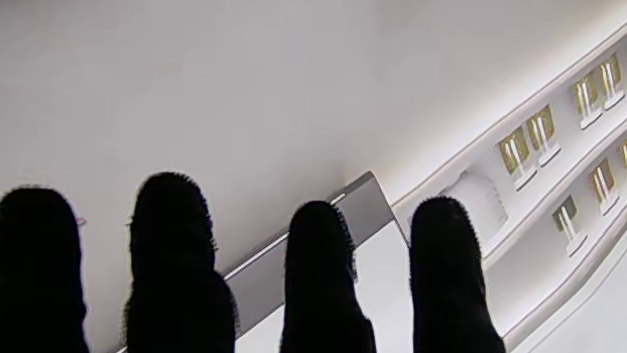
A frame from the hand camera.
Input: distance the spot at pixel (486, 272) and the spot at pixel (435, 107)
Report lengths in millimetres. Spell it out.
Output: two hundred six millimetres
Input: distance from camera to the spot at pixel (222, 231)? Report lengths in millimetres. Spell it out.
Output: four hundred fifty-six millimetres
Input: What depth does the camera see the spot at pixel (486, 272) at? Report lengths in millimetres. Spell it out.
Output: six hundred twenty-eight millimetres
